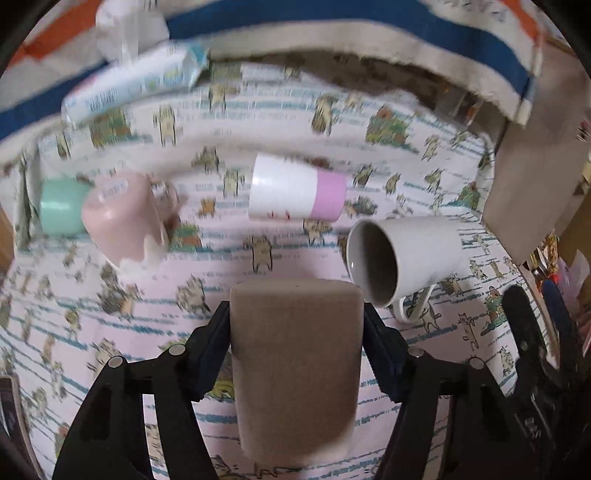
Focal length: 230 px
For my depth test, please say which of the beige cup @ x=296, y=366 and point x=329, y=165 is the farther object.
point x=329, y=165
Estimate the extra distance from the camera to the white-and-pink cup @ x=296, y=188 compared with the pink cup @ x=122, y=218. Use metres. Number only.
0.084
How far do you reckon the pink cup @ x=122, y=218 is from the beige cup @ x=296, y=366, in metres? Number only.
0.183
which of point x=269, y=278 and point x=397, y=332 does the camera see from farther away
point x=269, y=278
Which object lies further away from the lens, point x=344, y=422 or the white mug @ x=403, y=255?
white mug @ x=403, y=255
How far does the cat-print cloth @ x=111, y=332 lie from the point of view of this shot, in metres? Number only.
0.159
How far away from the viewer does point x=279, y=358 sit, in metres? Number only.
0.086
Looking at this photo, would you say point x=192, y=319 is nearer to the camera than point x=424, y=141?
Yes
